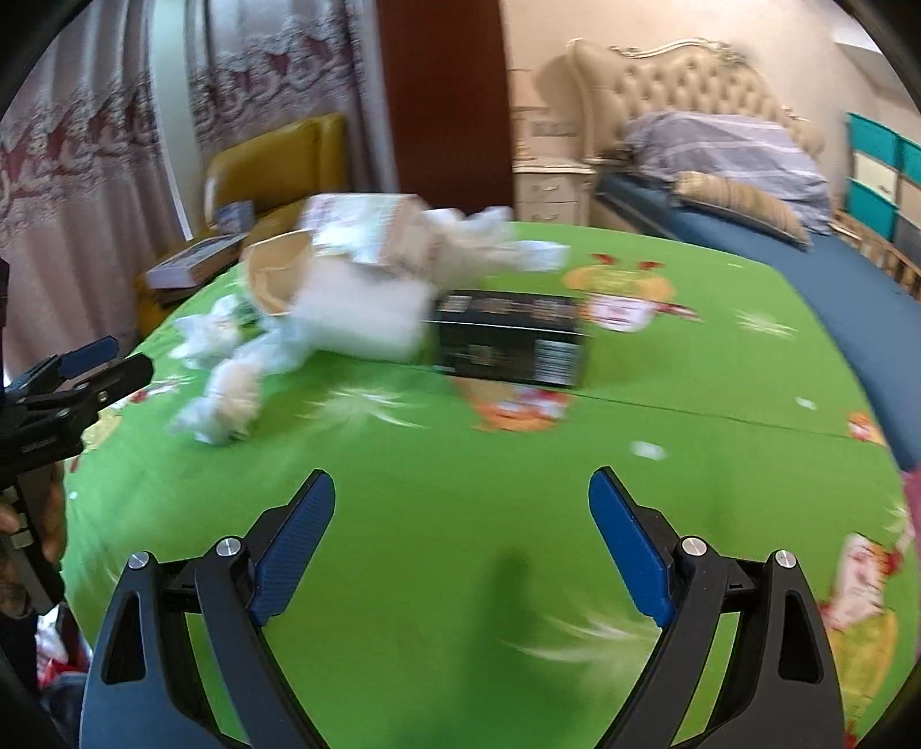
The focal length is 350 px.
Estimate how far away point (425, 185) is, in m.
0.69
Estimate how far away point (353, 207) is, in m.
0.21
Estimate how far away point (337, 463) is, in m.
0.17
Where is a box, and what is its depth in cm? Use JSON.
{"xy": [529, 339], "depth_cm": 17.7}
